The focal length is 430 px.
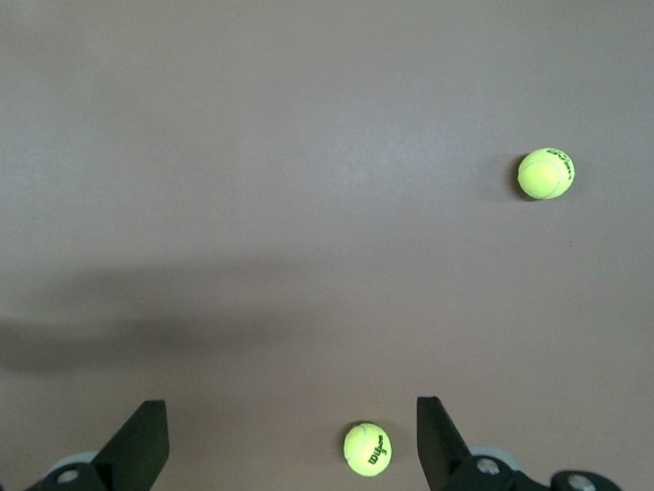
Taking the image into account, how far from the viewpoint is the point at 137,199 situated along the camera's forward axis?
0.592m

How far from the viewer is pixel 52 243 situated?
59.8cm

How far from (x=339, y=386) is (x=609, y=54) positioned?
1.943 ft

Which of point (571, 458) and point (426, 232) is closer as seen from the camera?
point (426, 232)

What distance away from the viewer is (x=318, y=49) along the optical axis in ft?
1.879

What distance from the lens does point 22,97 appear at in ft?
1.887

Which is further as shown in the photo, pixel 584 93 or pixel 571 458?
pixel 571 458

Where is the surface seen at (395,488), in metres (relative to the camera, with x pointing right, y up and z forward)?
(0.105, -0.372, 0.645)

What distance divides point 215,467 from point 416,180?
0.522 meters

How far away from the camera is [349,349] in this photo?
2.032 feet

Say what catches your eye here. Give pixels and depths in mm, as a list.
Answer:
- tennis ball (367, 448): 581 mm

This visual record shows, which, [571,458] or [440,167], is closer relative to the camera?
[440,167]

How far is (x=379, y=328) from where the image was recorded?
616mm

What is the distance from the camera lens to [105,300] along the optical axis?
60.8cm

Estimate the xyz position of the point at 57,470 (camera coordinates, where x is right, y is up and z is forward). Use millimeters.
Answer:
(-69, -58, 106)

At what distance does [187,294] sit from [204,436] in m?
0.219

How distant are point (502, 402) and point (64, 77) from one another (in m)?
0.777

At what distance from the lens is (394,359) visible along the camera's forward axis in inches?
24.48
